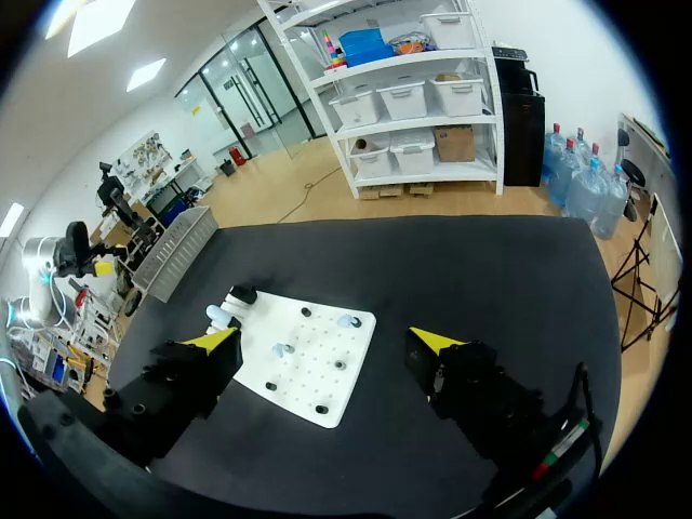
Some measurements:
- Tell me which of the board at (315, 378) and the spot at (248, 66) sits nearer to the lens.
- The board at (315, 378) sits closer.
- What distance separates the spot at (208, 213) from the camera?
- 0.6 meters, roughly.
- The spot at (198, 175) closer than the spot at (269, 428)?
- No.
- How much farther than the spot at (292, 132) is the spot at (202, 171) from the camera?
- The spot at (202, 171) is 0.5 meters farther back.
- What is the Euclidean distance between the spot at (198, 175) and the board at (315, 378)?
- roughly 4.5 meters
